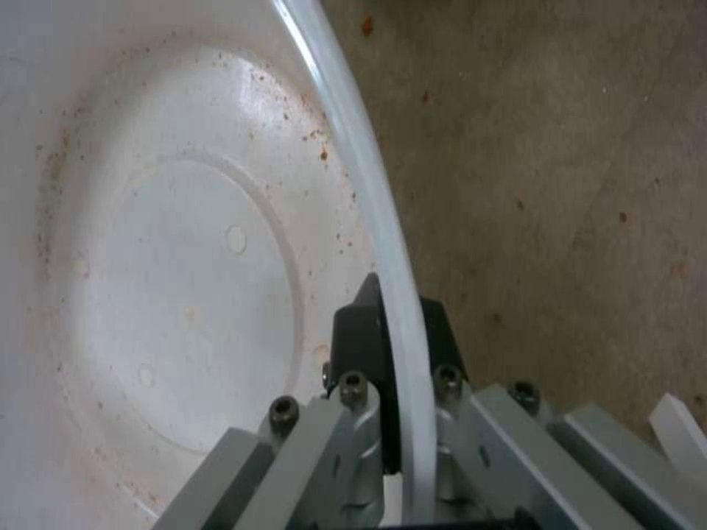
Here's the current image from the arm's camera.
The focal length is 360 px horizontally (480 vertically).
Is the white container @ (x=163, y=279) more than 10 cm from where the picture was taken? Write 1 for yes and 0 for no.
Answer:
1
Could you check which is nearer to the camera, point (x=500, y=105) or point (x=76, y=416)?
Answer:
Between point (x=500, y=105) and point (x=76, y=416), the lens is nearest to point (x=76, y=416).
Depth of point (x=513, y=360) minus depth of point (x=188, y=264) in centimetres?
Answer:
Relative to point (x=188, y=264), point (x=513, y=360) is further back by 48.4 cm.
